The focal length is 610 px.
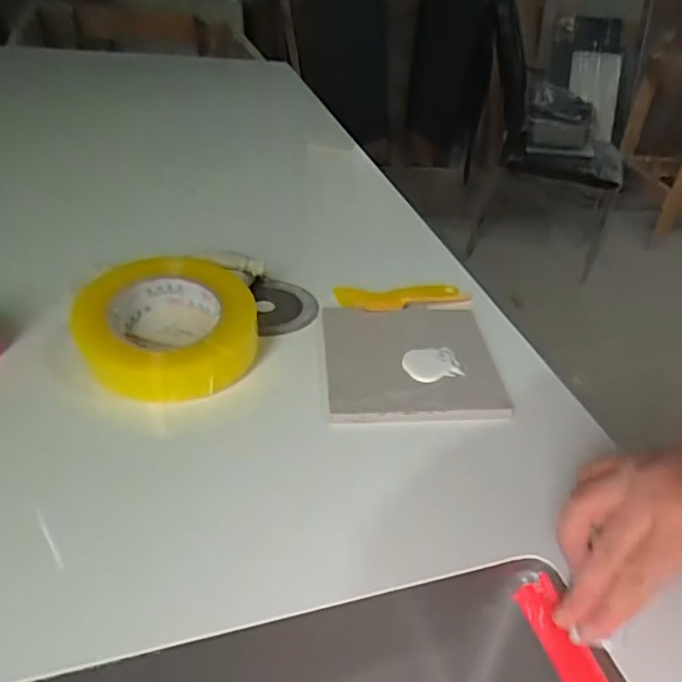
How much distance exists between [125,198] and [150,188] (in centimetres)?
6.8

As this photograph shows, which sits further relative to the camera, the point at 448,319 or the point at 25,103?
the point at 25,103

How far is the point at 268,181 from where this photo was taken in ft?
4.92

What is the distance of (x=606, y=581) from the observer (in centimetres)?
29.8

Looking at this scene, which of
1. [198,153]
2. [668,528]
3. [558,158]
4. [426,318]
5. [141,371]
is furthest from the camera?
[558,158]

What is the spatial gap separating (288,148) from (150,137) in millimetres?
284

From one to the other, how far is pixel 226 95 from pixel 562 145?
4.824 feet

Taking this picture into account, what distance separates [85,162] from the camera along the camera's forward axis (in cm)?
144.6

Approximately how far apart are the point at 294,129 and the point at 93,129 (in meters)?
0.41

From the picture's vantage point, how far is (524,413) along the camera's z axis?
1.521 feet

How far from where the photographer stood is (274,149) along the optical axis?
1.41 metres

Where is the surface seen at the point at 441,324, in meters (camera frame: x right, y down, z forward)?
(0.094, -0.013, 0.553)

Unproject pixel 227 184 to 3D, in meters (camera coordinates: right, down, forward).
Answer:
(-0.249, -0.348, 1.511)

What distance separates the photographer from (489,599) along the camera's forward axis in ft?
1.19

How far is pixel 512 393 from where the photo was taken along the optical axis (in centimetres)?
47.9

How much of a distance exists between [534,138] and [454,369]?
79.06 inches

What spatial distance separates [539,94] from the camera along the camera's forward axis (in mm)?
2243

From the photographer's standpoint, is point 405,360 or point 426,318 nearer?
point 405,360

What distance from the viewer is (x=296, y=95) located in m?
1.27

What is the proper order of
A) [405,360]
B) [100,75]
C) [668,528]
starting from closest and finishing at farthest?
[668,528] < [405,360] < [100,75]

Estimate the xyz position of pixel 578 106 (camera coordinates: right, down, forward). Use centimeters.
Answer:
(89.7, -86.2, 230.6)

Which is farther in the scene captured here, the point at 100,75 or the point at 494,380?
the point at 100,75

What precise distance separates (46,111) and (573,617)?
1.38 m
